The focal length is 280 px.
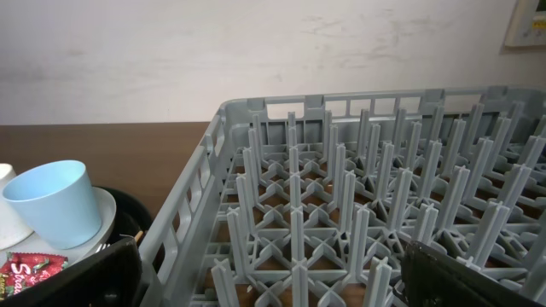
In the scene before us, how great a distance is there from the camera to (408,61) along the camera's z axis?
55.0 cm

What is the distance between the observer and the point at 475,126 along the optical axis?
1.379ft

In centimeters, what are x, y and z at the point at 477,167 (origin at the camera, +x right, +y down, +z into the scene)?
(25.1, 1.8, 33.3)

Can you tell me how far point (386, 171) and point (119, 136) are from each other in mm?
561

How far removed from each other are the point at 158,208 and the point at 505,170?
49.0 centimetres

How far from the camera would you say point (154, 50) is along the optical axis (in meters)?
0.59

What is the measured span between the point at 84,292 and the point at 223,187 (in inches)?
12.77

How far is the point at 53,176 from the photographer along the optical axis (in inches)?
12.97

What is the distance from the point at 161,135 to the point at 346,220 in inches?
18.08

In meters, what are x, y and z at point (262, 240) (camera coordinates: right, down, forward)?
(-0.009, 0.096, 0.300)

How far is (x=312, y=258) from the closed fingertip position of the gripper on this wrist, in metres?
0.20

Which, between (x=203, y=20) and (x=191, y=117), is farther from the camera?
(x=191, y=117)

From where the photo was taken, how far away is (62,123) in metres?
0.71

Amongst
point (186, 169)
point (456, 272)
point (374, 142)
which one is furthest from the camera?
point (374, 142)

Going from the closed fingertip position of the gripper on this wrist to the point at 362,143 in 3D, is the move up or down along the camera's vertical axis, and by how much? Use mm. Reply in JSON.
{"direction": "up", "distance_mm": 49}

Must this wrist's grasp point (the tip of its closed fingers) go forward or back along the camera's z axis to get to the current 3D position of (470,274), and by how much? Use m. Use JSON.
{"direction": "back", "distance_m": 0.026}

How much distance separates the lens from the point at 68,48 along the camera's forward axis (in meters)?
0.61

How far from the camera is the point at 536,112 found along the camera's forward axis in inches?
16.48

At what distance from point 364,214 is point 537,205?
0.836ft

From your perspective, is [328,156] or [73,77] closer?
[328,156]

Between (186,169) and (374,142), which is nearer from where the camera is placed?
(186,169)

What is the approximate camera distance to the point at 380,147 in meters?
0.46

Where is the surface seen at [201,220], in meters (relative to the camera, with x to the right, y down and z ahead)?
(-0.071, 0.070, 0.287)

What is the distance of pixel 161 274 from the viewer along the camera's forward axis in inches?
8.30

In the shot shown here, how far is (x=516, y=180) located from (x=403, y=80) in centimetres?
30.3

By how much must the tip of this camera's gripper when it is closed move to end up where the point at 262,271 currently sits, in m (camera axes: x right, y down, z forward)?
(-0.008, 0.078, 0.167)

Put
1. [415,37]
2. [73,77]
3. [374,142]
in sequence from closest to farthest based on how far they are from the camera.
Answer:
[374,142] → [415,37] → [73,77]
